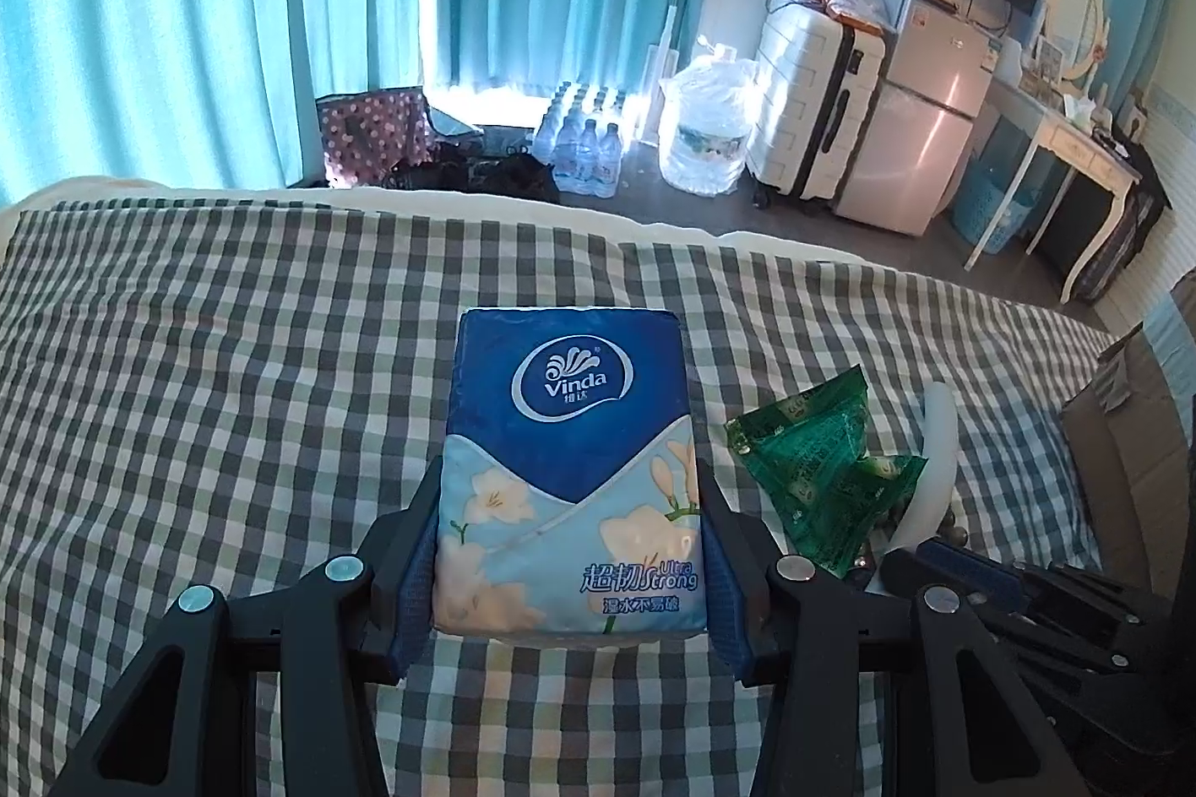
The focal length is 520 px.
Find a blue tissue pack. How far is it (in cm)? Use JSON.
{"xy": [570, 489], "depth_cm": 9.4}
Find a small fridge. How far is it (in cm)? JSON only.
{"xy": [917, 134], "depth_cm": 126.2}
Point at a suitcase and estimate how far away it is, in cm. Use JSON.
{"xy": [819, 66], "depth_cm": 116.9}
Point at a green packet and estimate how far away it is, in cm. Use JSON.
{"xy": [805, 443], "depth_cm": 20.0}
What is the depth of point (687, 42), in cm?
153.5
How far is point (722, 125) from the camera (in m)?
1.355
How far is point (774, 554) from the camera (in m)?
0.082
